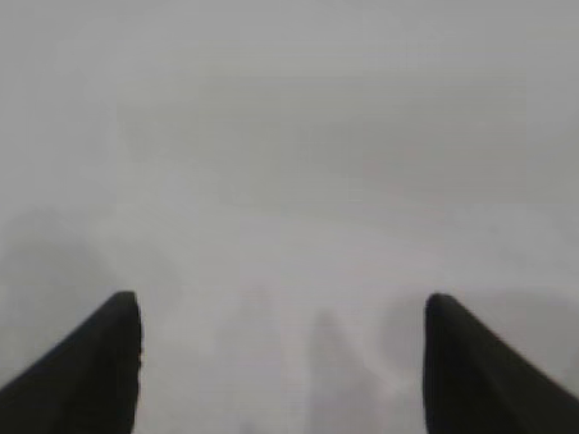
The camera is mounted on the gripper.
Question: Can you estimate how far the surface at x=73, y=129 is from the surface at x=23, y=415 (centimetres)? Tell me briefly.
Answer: Looks like 31.4 centimeters.

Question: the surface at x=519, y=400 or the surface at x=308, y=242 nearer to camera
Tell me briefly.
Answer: Closer: the surface at x=519, y=400

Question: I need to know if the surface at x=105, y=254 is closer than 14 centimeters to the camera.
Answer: no

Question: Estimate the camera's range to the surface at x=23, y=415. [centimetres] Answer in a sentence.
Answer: It's roughly 8.1 centimeters from the lens.

